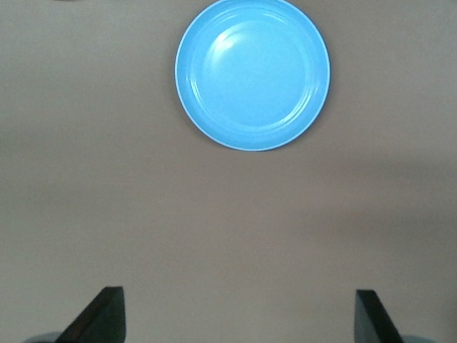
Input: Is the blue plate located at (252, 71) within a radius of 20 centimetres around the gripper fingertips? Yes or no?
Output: no
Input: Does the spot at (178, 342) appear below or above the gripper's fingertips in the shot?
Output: below
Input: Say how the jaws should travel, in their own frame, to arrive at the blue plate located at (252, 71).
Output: left by 0.8 centimetres, up by 13.0 centimetres and forward by 36.8 centimetres
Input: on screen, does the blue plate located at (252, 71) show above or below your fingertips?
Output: above
